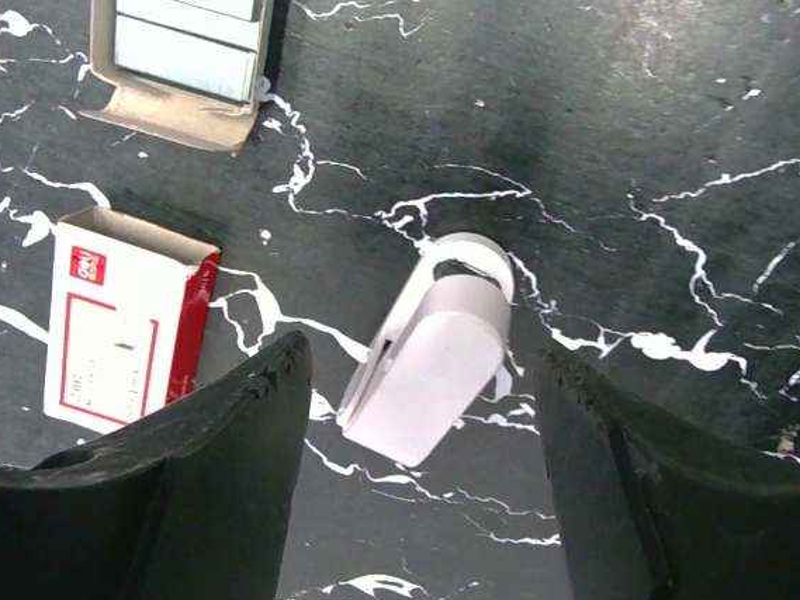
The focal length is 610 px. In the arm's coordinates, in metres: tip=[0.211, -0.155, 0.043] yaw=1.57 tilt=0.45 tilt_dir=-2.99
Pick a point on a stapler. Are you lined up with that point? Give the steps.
Stapler: pixel (439, 346)
Where the gripper would land: (420, 346)
Gap right in the image ≈ 0.005 m
Gap up in the image ≈ 0.006 m
Image right, in the arm's axes = (cos(yaw), sin(yaw)) = (cos(1.57), sin(1.57)) = (0.001, 1.000)
Image up, in the arm's axes = (-sin(yaw), cos(yaw)) = (-1.000, 0.001)
Move = gap right × image right + gap up × image up = 0.005 × (0.001, 1.000) + 0.006 × (-1.000, 0.001) = (-0.006, 0.005) m
Goal = tip + move = (0.211, -0.155) + (-0.006, 0.005) = (0.205, -0.150) m
Distance to move = √((-0.006)² + 0.005²) = 0.008 m
Lined up (within 0.02 m)? 0.008 < 0.02, so yes
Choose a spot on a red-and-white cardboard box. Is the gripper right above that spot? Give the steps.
Red-and-white cardboard box: pixel (132, 271)
Where the gripper would land: (420, 346)
Gap right in the image ≈ -0.079 m
Gap up in the image ≈ 0.011 m
Image right, in the arm's axes = (cos(yaw), sin(yaw)) = (cos(1.57), sin(1.57)) = (0.001, 1.000)
Image up, in the arm's axes = (-sin(yaw), cos(yaw)) = (-1.000, 0.001)
Move = gap right × image right + gap up × image up = -0.079 × (0.001, 1.000) + 0.011 × (-1.000, 0.001) = (-0.011, -0.079) m
Goal = tip + move = (0.211, -0.155) + (-0.011, -0.079) = (0.200, -0.234) m
Distance to move = √((-0.011)² + (-0.079)²) = 0.080 m
Lined up (within 0.02 m)? 0.080 ≥ 0.02, so no
